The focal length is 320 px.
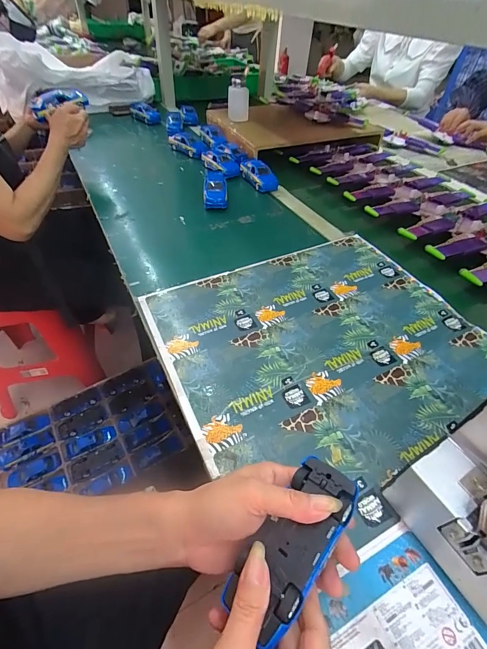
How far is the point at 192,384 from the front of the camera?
0.421 metres

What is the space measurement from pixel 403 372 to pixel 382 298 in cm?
15.0

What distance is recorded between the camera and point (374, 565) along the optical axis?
0.969 ft

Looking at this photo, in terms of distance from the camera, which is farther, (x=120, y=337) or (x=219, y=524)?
(x=120, y=337)

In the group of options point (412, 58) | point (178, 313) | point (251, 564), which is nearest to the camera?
point (251, 564)

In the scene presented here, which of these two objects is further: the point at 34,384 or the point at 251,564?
the point at 34,384

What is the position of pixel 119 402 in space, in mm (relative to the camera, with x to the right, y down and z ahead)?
(-387, 241, 1003)

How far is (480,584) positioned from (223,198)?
71.0 cm

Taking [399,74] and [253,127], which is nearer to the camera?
[253,127]

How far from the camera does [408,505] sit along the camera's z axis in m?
0.321

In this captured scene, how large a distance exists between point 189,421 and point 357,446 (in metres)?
0.197

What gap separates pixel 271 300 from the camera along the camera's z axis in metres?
0.535

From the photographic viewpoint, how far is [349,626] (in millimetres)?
267

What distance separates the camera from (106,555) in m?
0.275

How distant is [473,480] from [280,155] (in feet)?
2.973

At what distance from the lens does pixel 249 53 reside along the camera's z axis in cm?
173.8

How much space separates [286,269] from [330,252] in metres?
0.105

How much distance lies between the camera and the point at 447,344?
0.479m

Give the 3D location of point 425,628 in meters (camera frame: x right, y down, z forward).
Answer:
(0.151, 0.252, 0.268)

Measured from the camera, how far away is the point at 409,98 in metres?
1.394

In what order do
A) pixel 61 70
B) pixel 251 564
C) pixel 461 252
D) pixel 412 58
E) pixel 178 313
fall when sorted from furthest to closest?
pixel 412 58, pixel 61 70, pixel 461 252, pixel 178 313, pixel 251 564

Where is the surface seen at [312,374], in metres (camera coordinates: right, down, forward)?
(0.092, 0.067, 0.436)

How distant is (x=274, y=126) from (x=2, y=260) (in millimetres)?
870
